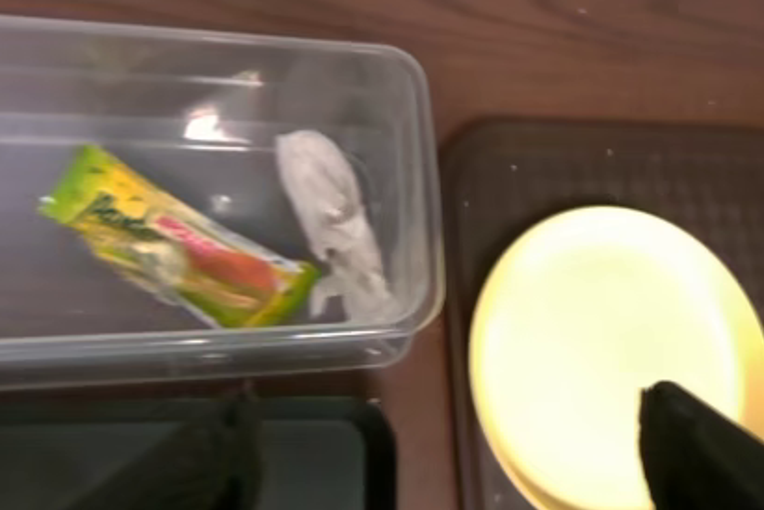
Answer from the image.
- Which edge of the image, right or left, is the gripper closer to than the snack wrapper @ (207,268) is?
- right
- Suppose the image is cut in two down the middle and only the left piece is saved. Is the snack wrapper in the saved piece?
- yes
